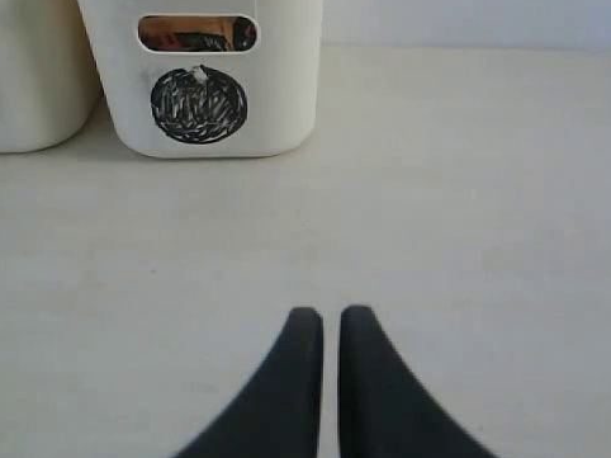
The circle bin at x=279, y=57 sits 425 millimetres from the camera.
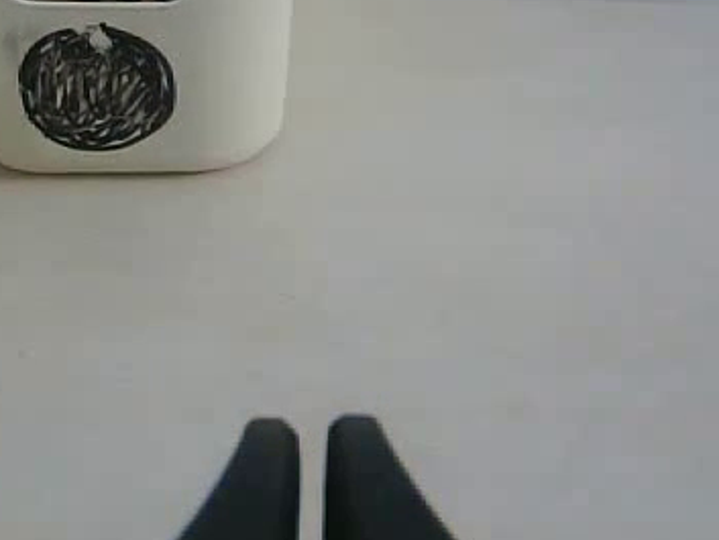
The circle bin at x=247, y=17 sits 432 millimetres from the camera.
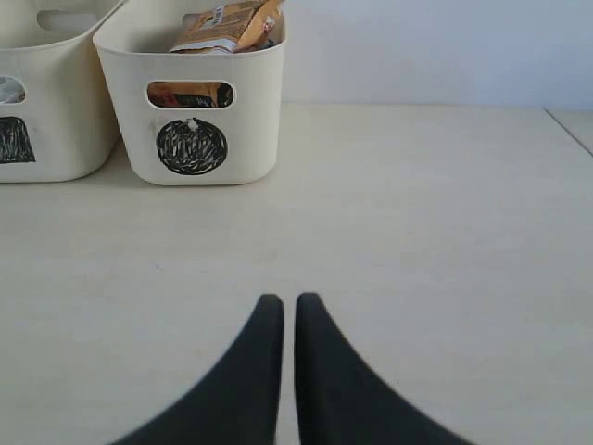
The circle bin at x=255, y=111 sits 432 millimetres from the camera.
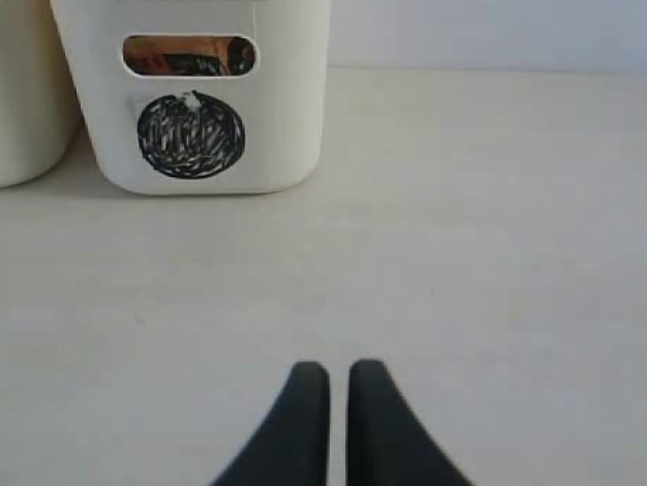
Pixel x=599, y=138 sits 562 millimetres from the camera.
